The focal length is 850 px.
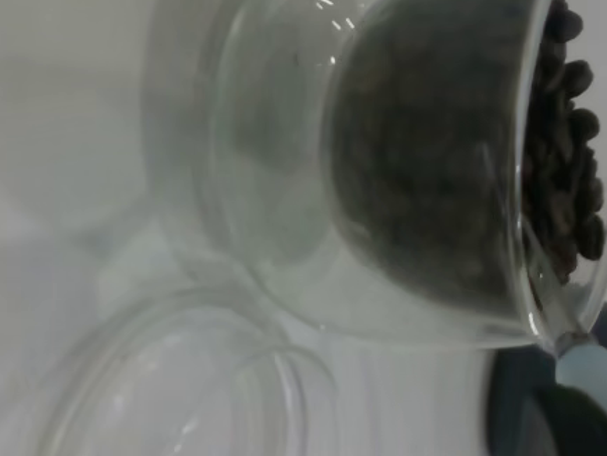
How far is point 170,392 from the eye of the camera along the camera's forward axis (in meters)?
0.204

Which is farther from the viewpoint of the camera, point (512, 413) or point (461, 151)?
point (512, 413)

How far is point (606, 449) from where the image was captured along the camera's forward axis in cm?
10.7

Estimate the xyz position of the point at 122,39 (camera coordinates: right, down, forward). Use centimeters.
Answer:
(-3.9, -4.0, 18.3)

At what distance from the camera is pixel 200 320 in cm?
21.1

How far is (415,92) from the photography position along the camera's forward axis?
177 millimetres

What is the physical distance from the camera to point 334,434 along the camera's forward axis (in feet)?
0.900

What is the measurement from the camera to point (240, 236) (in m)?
0.222

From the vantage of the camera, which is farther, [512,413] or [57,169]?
[512,413]

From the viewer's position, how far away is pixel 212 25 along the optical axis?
0.207 m

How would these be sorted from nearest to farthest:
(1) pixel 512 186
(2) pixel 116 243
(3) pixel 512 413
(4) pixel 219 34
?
(1) pixel 512 186
(2) pixel 116 243
(4) pixel 219 34
(3) pixel 512 413

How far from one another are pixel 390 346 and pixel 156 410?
0.121 metres

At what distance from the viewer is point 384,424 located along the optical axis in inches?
12.00

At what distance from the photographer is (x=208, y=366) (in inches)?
8.46

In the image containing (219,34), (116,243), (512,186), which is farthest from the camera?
(219,34)

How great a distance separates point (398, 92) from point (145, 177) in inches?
2.32

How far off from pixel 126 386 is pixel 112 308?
1.9 cm

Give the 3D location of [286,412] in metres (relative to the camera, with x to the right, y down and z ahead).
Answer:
(-0.005, 0.054, 0.248)

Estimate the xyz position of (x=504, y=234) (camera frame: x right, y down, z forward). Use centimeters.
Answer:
(3.9, 0.1, 16.6)

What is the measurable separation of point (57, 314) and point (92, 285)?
1.1 centimetres

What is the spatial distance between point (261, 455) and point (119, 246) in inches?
3.33

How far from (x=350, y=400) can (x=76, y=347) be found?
0.413 ft

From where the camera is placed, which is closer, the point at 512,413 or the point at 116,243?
the point at 116,243
